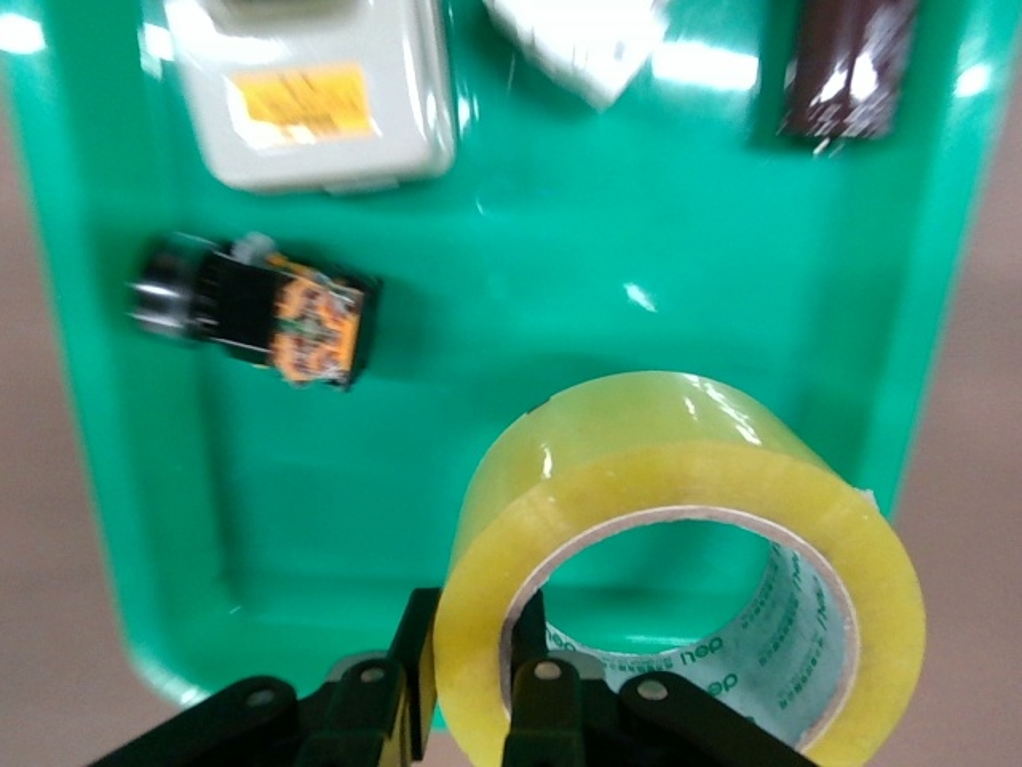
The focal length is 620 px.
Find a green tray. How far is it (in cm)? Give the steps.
Pixel: (650, 232)
Edge pixels: (66, 350), (931, 350)
Size in pixels = 931 − 66 = 865 px
Physical size ≈ 26.2 cm
Depth = focal length × physical size ÷ size in pixels = 620 × 26.2 ÷ 865 = 18.8 cm
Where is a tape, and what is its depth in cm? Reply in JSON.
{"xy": [818, 659], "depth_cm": 14.8}
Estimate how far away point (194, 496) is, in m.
0.230
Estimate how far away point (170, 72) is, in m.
0.187
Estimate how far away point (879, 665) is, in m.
0.137
